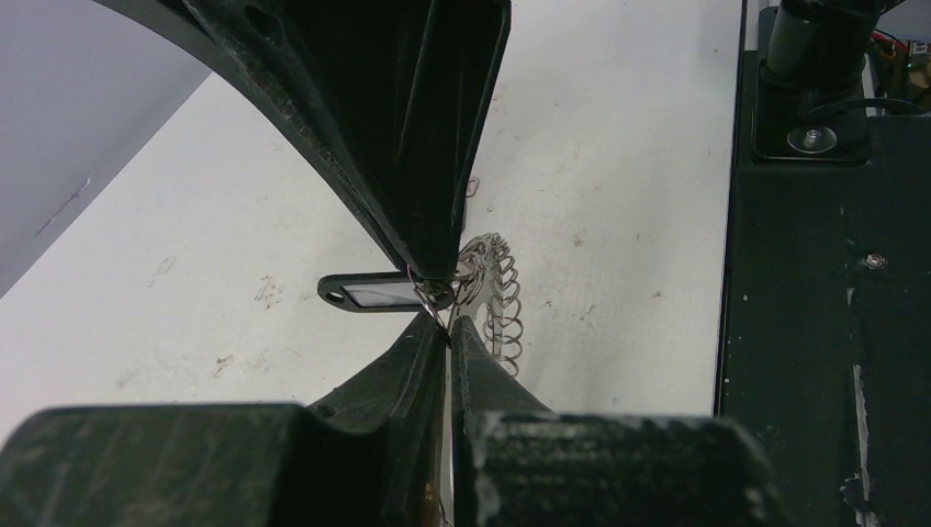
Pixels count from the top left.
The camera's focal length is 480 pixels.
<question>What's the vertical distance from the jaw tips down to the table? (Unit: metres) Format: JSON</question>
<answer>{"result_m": 0.163}</answer>
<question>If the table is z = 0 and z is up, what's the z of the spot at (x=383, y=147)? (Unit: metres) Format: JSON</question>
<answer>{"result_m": 0.216}</answer>
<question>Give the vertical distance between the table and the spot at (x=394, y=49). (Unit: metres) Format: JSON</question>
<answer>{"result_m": 0.232}</answer>
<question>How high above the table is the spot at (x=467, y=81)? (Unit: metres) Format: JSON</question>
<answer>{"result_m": 0.214}</answer>
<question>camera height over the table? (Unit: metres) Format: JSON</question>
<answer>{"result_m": 0.288}</answer>
